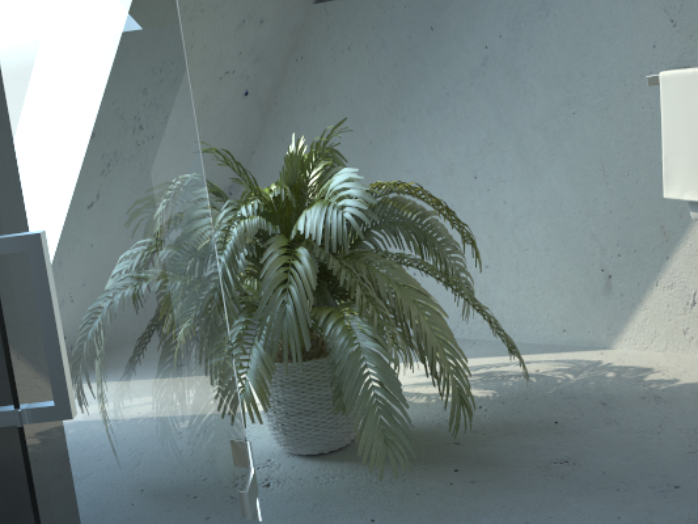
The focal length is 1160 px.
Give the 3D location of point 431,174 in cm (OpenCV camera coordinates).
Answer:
(28, -30, 404)

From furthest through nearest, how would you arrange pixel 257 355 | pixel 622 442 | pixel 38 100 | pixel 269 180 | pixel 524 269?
pixel 269 180, pixel 524 269, pixel 622 442, pixel 257 355, pixel 38 100

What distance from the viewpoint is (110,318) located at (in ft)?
3.89

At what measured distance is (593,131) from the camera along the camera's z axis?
12.0 ft

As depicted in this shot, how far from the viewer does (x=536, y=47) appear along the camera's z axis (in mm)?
3697

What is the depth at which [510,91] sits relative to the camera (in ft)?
12.4

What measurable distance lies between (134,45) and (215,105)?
8.76 ft

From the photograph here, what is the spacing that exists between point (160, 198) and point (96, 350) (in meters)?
0.41

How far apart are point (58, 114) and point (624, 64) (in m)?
2.73

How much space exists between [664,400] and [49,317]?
266 cm

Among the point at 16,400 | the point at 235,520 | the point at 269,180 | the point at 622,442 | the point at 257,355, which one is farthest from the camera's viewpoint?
the point at 269,180

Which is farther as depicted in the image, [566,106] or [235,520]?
[566,106]

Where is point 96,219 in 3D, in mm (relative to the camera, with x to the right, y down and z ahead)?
(-259, -43, 1173)

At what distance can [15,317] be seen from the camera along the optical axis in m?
0.90

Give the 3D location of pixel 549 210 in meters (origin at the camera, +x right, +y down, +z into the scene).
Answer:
(0.64, -0.17, 3.81)

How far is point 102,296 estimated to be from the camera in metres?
1.16

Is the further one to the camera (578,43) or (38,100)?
(578,43)

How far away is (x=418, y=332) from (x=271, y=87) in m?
1.65

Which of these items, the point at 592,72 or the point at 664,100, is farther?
the point at 592,72

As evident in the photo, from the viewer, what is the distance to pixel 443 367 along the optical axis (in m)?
2.90

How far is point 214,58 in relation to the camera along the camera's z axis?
391cm

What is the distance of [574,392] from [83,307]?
2.53 meters

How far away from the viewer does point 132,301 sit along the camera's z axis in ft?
4.22
